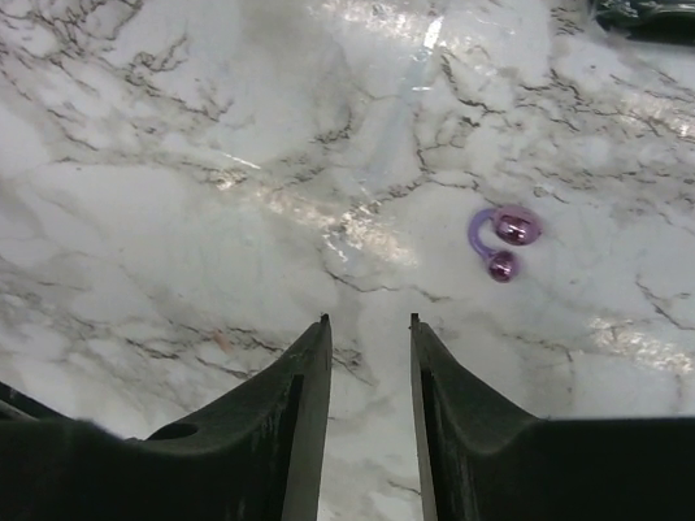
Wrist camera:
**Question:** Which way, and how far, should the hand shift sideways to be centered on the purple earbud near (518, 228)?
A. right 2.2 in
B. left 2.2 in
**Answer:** A

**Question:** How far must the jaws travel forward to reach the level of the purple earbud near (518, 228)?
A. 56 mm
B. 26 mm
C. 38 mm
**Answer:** A

